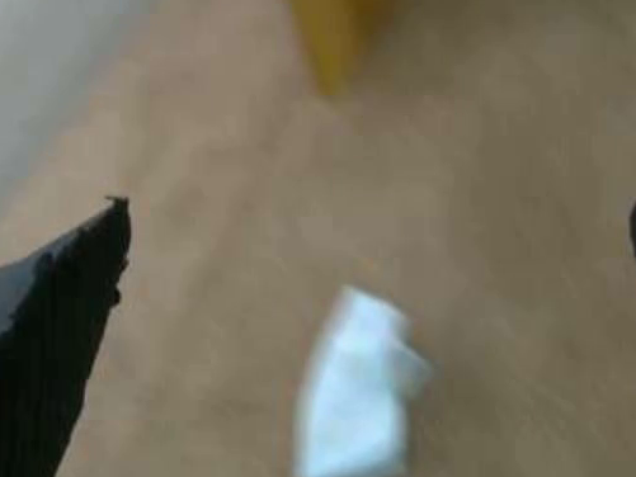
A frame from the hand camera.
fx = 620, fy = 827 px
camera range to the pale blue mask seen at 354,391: 45.3 centimetres.
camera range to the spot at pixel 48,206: 88.0 centimetres.
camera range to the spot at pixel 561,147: 53.5 centimetres.
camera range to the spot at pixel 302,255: 60.0 centimetres.
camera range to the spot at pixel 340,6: 79.7 centimetres.
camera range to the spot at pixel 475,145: 58.3 centimetres.
